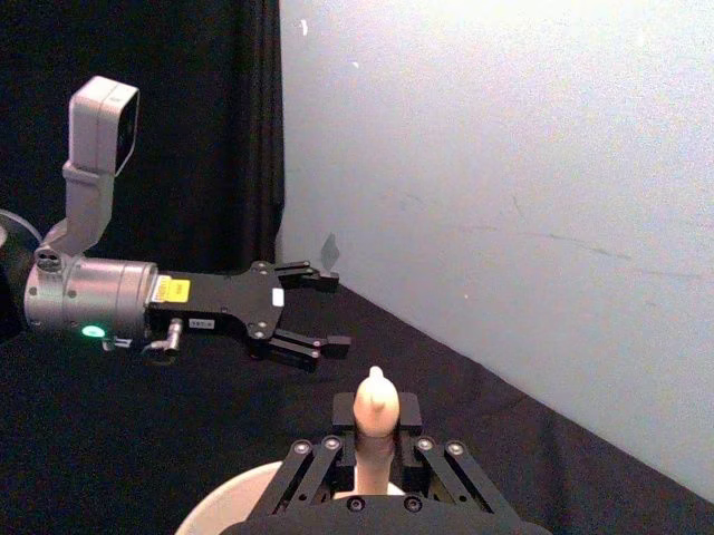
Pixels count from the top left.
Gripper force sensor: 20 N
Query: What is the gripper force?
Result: 20 N
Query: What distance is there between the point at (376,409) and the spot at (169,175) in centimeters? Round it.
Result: 88 cm
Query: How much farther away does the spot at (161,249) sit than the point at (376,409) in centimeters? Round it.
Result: 78 cm
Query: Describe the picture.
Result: A gripper in the foreground holds a pale, rounded object above a whitish round item, while another robot arm with an open black gripper reaches in from the left in front of a pale wall and black drapes.
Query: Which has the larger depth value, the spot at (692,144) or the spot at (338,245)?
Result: the spot at (338,245)
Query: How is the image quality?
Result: Grainy, with a bright wall and dark shadows
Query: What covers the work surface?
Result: Black cloth
